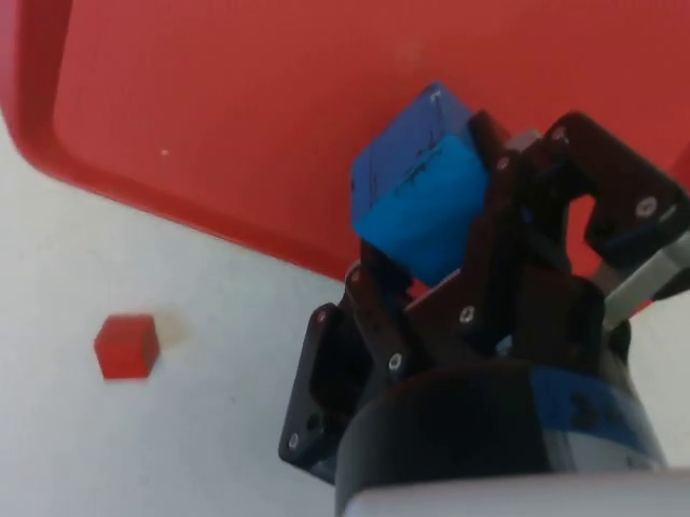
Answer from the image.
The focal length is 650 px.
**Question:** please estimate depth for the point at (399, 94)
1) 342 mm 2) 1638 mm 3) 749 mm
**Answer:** 1)

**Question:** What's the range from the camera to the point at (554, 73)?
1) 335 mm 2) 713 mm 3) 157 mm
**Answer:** 1)

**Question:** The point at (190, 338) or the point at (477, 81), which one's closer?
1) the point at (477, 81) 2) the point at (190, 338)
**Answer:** 1)

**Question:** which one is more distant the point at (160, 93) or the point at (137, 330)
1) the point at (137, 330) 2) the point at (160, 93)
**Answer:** 1)

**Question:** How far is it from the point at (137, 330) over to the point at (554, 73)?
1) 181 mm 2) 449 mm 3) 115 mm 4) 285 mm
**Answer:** 4)

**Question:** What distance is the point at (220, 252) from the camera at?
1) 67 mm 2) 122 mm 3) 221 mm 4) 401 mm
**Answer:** 4)

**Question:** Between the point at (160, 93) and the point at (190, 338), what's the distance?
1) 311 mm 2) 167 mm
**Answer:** 2)

